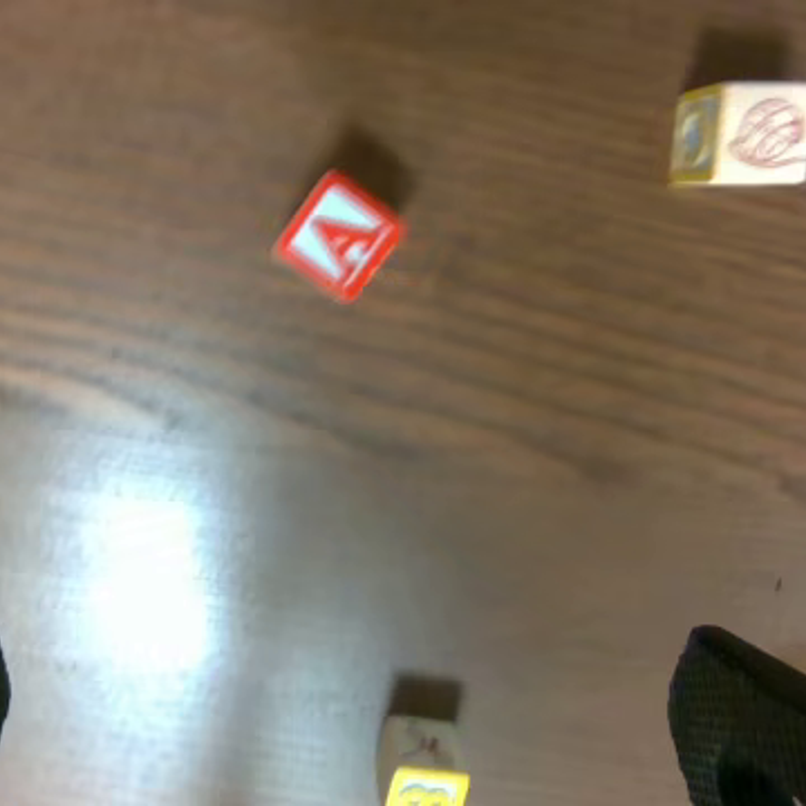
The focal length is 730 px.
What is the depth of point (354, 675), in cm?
30.1
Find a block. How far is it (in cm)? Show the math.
Position in the image: (746, 122)
Endpoints: (746, 83), (746, 184)
Size in the image = 184 - 83 = 101 px
Real size ≈ 2.9 cm
Depth = focal length · real size / size in the image = 730 · 2.9 / 101 = 21.0 cm
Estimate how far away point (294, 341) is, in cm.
26.3
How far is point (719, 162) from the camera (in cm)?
22.3
